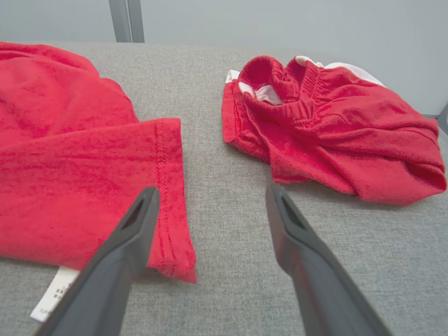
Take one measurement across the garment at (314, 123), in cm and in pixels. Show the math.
Actual size ≈ 17.9 cm
Opposite edges: (222, 104), (439, 149)
Apparent size = √((439 - 222)² + (149 - 104)²) = 222 px
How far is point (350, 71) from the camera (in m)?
0.270
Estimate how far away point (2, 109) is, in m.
0.197
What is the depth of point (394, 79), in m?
0.773
